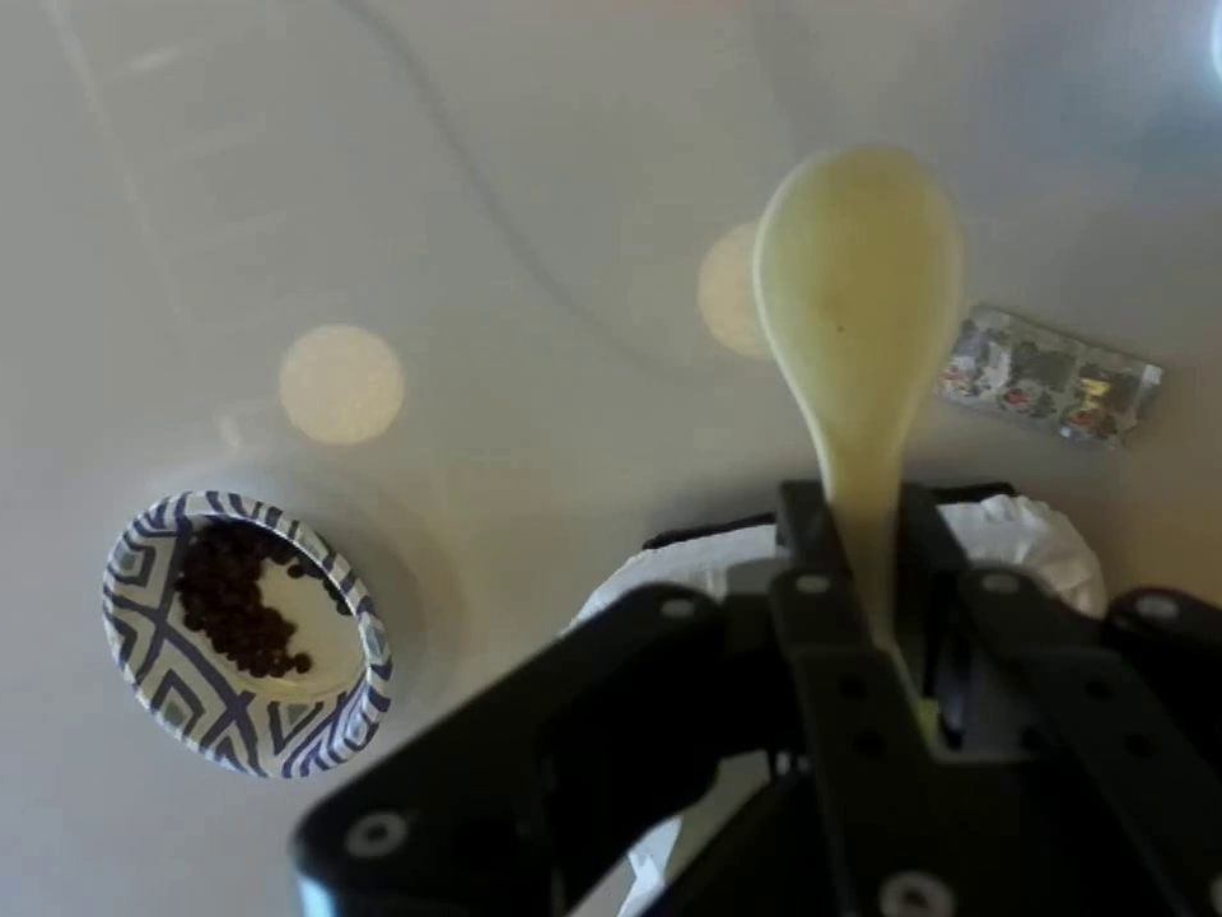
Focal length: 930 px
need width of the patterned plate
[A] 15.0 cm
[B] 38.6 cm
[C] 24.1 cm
[A] 15.0 cm
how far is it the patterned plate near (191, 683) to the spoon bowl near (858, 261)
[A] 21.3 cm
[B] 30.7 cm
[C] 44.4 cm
[C] 44.4 cm
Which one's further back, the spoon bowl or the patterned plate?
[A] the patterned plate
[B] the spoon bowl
[A] the patterned plate
